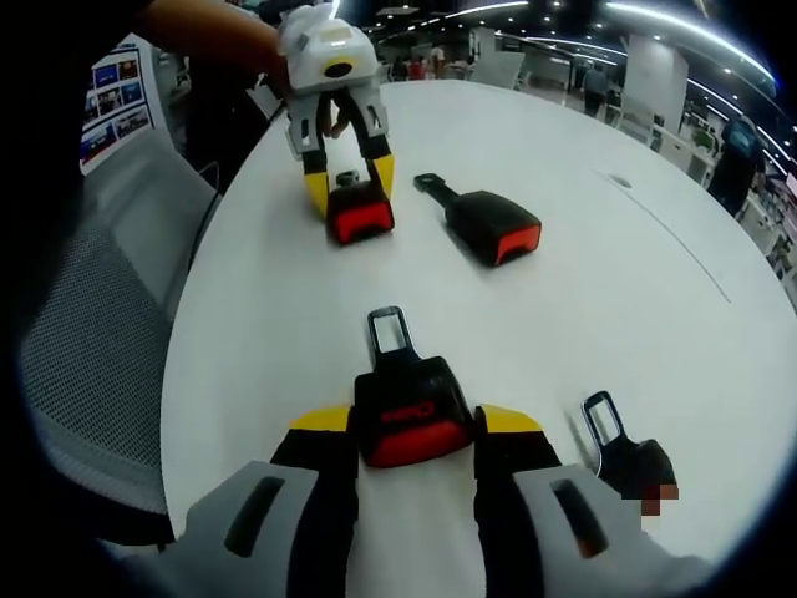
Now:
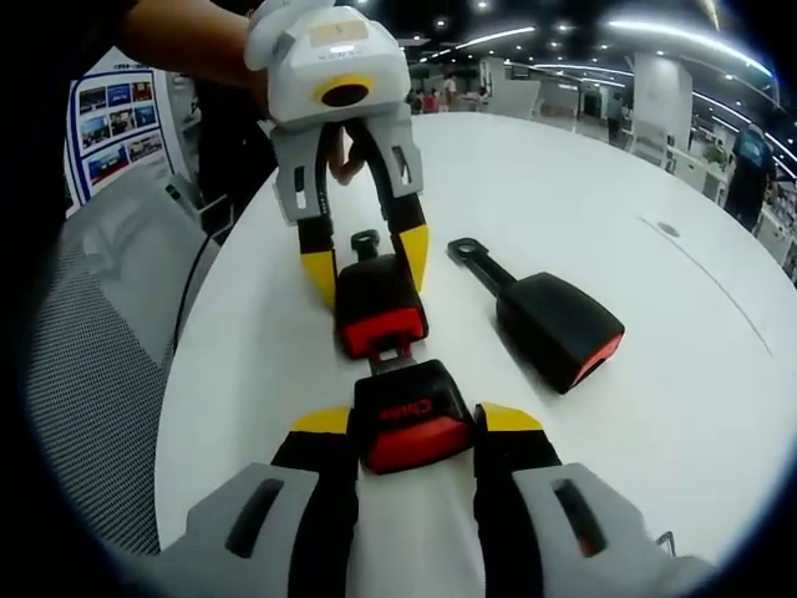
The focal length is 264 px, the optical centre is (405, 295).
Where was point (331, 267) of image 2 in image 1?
[325, 185]
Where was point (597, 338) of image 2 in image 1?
[517, 226]
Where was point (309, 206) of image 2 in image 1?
[311, 143]
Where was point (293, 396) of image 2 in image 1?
[292, 277]
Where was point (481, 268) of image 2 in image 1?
[437, 192]
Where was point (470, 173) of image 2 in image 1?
[442, 131]
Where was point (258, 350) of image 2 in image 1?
[263, 254]
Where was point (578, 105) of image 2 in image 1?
[569, 79]
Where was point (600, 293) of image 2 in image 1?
[539, 215]
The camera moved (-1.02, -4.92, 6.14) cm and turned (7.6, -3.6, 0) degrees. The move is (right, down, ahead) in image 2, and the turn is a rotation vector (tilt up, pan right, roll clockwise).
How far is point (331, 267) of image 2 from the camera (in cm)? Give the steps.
Same point in image 1: (325, 185)
Lens distortion: too large to triangulate
Depth ≈ 16.9 cm
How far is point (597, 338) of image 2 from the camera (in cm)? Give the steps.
Same point in image 1: (517, 226)
Lens distortion: too large to triangulate
Depth ≈ 11.0 cm
